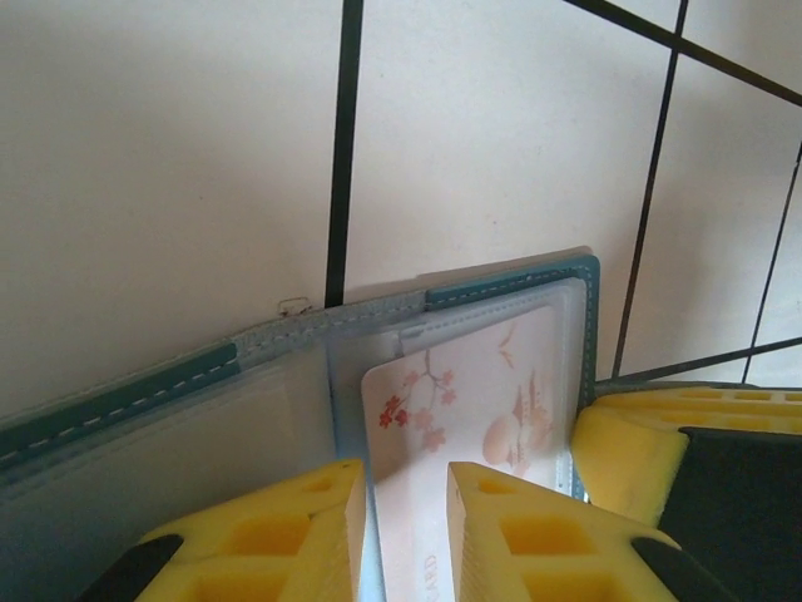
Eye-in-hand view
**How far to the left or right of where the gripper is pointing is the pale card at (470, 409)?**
About 1.5 centimeters to the right.

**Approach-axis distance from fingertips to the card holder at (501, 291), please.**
That'd be 3.9 centimeters.

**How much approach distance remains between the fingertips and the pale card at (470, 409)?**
Around 2.0 centimeters forward.

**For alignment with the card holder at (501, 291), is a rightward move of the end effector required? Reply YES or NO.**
YES

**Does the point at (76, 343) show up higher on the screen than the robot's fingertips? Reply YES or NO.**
YES.

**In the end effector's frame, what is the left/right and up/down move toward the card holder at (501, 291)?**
You'd move 2.3 centimeters to the right and 2.2 centimeters up.

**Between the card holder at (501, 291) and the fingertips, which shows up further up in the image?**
In the image, the card holder at (501, 291) appears further up.

